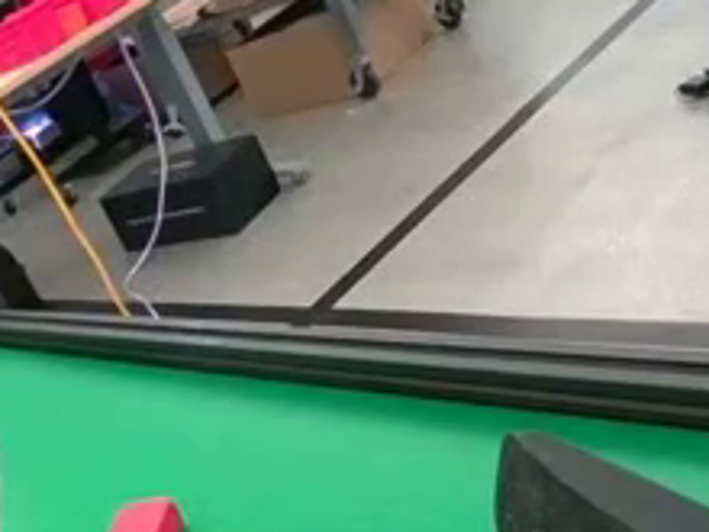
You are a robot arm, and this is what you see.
What's the range from the camera to the spot at pixel [233, 266]? Answer: Looks like 9.1 feet.
What's the z-distance of the spot at pixel [165, 266] from the camera? Answer: About 9.8 feet.
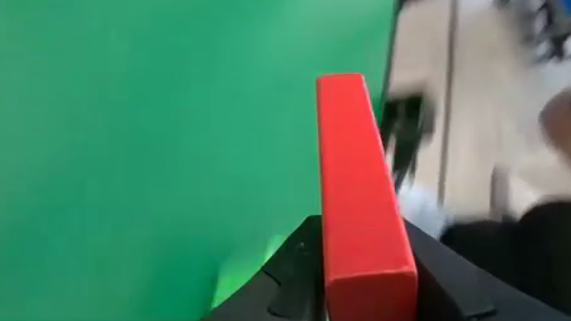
What's the range from the camera to the spot at pixel [178, 284]? Answer: Looks like 0.8 feet.
What's the z-distance of the spot at pixel [203, 74] from the camera? Answer: About 0.9 feet.
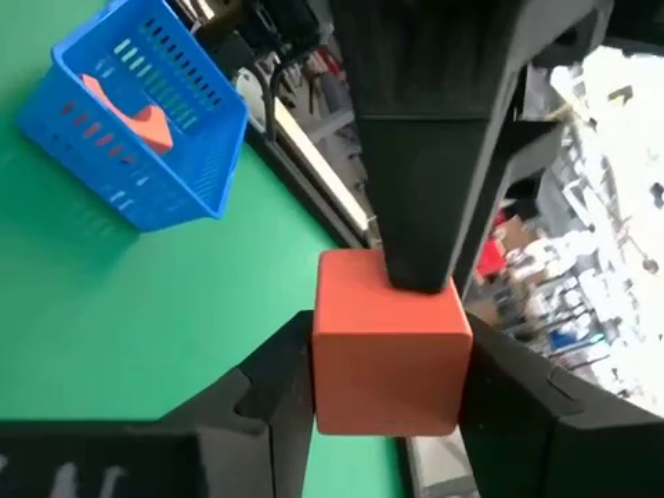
What's the range from the camera to the spot at pixel [181, 136]? Answer: Looks like 1.2 feet.
What's the z-distance of the spot at pixel [498, 338] from the camera? Answer: About 0.3 feet.
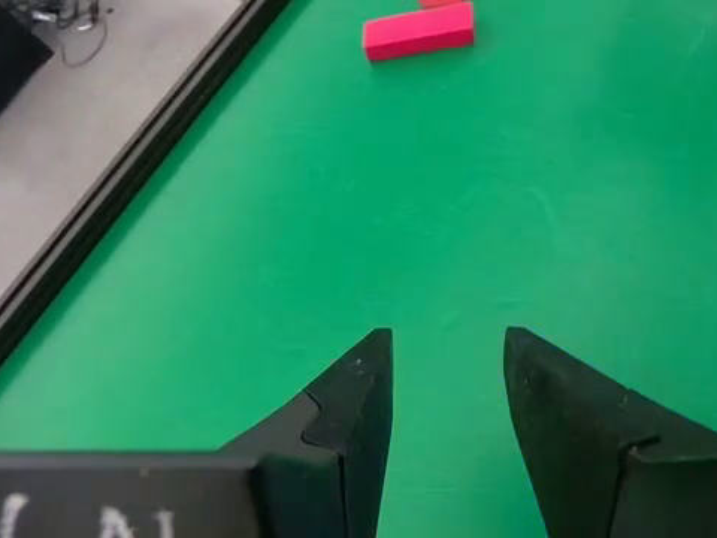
What's the range from the camera to the spot at pixel [669, 142]? Answer: Looks like 0.8 feet.
What's the z-distance of the spot at pixel [315, 150] from the camera? Answer: About 1.1 feet.
